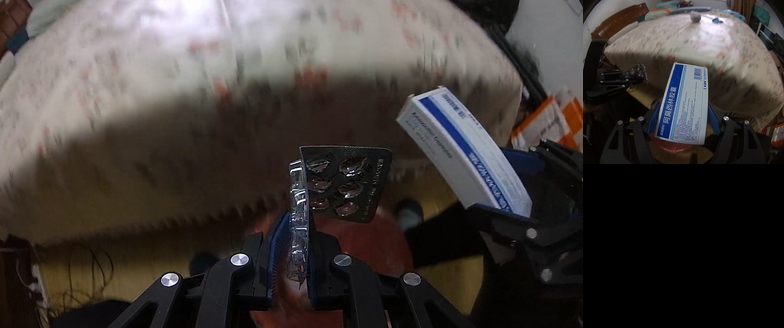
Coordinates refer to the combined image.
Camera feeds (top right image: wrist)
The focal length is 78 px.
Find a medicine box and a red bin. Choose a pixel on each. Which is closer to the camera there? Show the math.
Medicine box: at (683, 104), depth ≈ 10.2 cm
Red bin: at (673, 145), depth ≈ 32.1 cm
Depths: 10.2 < 32.1
Answer: medicine box
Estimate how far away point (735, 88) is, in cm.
17.2
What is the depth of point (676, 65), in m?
0.14
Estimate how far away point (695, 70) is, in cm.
13.5
